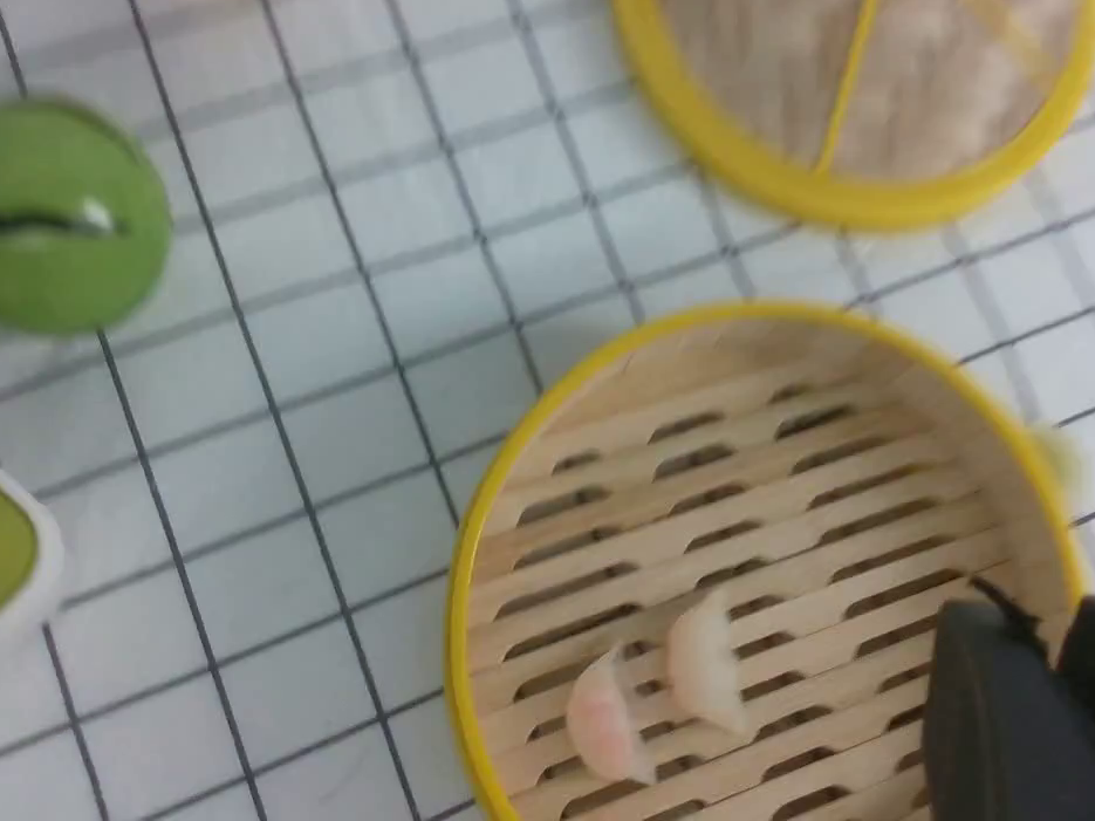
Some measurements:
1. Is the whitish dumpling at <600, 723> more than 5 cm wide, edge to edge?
no
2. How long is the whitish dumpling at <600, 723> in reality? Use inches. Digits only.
1.6
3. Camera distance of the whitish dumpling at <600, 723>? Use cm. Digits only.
36.6
